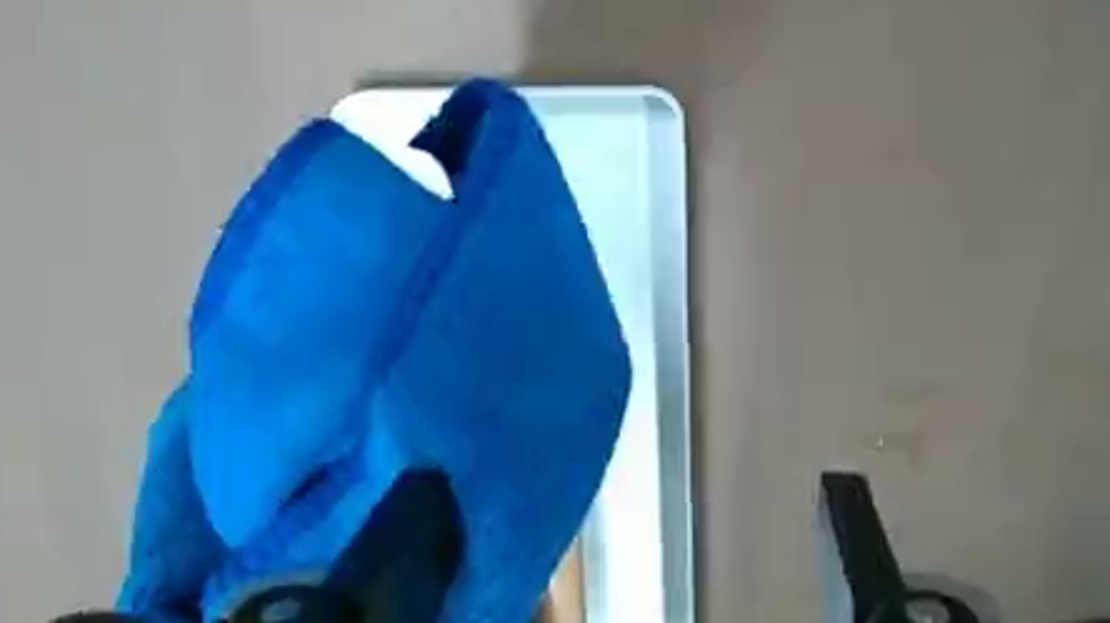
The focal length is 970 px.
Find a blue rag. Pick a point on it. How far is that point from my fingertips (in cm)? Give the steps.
Where the fingertips would meet: pixel (635, 511), depth ~ 15.6 cm
Blue rag: pixel (386, 326), depth ~ 15.1 cm
Ahead = object depth - fingertip depth = 15.1 - 15.6 = -0.5 cm
Right of the fingertips ~ -3.9 cm
Down from the fingertips ~ -3.0 cm
Total distance = sqrt(ahead**2 + right**2 + down**2) = sqrt((-0.5)**2 + (-3.9)**2 + (-3.0)**2) = 4.9 cm
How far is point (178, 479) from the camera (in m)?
0.173
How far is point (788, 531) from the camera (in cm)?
33.2
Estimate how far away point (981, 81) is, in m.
0.286
